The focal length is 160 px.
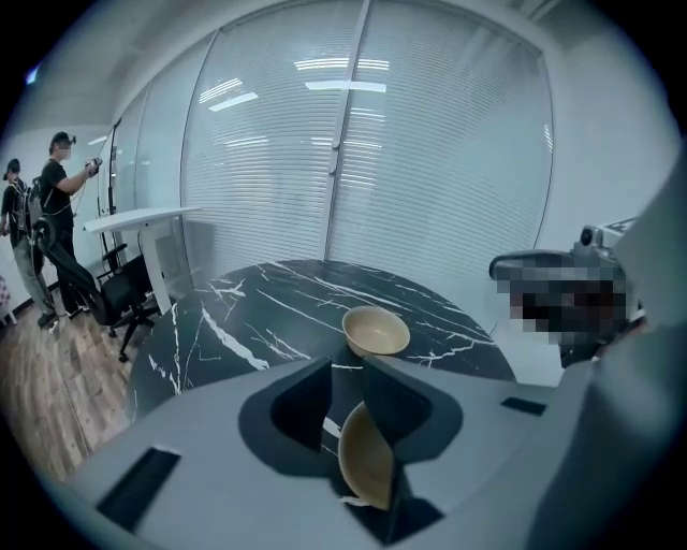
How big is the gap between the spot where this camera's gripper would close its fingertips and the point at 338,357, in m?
0.168

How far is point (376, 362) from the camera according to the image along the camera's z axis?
94 mm

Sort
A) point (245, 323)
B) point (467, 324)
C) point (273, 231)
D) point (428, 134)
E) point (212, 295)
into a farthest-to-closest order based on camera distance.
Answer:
point (273, 231), point (428, 134), point (467, 324), point (212, 295), point (245, 323)

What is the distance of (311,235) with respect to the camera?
2.467 feet

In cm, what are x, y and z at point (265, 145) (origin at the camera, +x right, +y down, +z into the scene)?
(-37.6, -62.4, 60.9)

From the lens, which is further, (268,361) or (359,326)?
(359,326)

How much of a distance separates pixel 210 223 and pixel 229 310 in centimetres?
88.0

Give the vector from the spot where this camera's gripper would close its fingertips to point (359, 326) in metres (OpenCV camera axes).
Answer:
(0.021, 0.045, 0.195)

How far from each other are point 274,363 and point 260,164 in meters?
0.859

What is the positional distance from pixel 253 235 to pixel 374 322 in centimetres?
80.3

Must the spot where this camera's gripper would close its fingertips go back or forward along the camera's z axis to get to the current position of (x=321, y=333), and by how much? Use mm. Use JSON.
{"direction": "forward", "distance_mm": 189}

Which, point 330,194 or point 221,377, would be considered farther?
point 330,194

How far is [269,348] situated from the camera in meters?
0.244

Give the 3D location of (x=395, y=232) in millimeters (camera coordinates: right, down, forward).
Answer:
(233, -193, 698)

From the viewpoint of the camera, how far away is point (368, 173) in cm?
62.0

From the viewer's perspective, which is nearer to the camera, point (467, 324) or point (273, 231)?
point (467, 324)

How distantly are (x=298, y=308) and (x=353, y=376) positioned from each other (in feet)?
0.636

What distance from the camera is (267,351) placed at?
237 millimetres

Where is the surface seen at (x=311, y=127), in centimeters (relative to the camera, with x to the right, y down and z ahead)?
(-14.0, -64.8, 55.5)

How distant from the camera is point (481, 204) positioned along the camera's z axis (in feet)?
1.848

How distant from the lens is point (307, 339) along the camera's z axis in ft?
0.913

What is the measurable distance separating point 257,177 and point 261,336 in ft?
2.567

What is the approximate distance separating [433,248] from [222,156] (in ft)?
3.962

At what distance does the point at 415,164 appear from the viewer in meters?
0.567

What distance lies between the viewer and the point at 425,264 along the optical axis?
2.373 ft

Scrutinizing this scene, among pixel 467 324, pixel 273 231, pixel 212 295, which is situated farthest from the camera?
pixel 273 231

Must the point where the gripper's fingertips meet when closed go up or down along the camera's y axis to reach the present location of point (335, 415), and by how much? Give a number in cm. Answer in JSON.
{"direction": "down", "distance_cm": 12.4}
